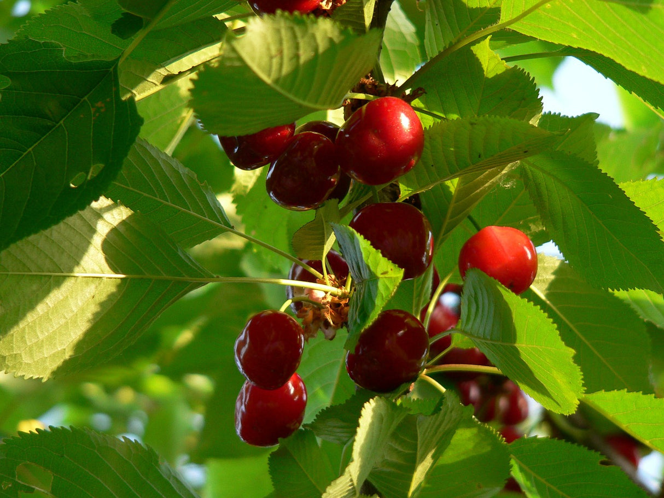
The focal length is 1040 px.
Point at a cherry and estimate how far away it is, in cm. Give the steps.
Position in the image: (380, 141)
Edges: (347, 173), (413, 110)
Apparent size = sqrt((413 - 347)^2 + (173 - 110)^2) = 91 px
Actual size: about 2.4 cm
Distance from the camera = focal length * actual size / apparent size = 1040 * 2.4 / 91 = 27.4 cm
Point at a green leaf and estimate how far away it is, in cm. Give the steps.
Position in the image: (281, 72)
Edges: (192, 105), (380, 35)
Apparent size = sqrt((380 - 192)^2 + (105 - 35)^2) = 201 px
Actual size: about 4.6 cm
Distance from the camera = focal length * actual size / apparent size = 1040 * 4.6 / 201 = 23.8 cm
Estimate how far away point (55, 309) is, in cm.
30.3
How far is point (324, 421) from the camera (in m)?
0.299
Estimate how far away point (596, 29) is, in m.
0.277
